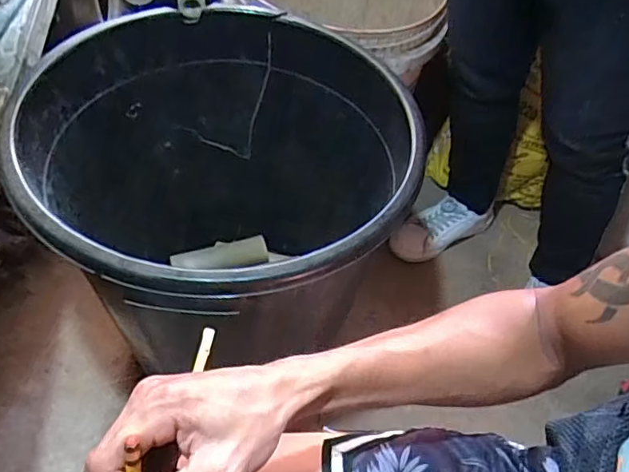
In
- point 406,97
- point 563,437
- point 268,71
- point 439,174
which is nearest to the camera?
point 563,437

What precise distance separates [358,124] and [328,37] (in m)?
0.132

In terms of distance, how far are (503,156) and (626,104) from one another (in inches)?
17.53

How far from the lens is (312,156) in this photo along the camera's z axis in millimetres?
958

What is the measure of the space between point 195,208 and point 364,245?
548 millimetres

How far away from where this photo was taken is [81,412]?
0.954 meters

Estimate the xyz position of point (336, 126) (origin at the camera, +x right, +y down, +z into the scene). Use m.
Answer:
(0.037, -0.175, 0.885)

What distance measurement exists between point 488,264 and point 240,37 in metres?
0.732

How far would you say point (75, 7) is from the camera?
0.981 meters

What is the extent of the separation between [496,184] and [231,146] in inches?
23.26

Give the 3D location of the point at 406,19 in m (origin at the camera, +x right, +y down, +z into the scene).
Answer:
(0.192, -0.450, 1.153)

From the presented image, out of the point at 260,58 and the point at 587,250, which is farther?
the point at 587,250

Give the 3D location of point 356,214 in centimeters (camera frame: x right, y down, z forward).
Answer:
(8.1, -4.0, 103.7)

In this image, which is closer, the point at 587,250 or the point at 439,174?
the point at 587,250

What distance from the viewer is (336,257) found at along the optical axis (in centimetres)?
55.3

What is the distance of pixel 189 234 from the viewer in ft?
3.466

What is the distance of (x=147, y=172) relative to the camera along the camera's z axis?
951mm

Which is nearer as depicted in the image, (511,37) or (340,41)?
(340,41)

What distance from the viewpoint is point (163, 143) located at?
0.927m

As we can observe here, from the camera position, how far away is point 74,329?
1.065m

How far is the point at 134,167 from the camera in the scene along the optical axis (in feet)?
3.048

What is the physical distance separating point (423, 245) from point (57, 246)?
80.3cm

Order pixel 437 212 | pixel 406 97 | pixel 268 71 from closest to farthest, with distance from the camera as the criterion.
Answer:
pixel 406 97 → pixel 268 71 → pixel 437 212
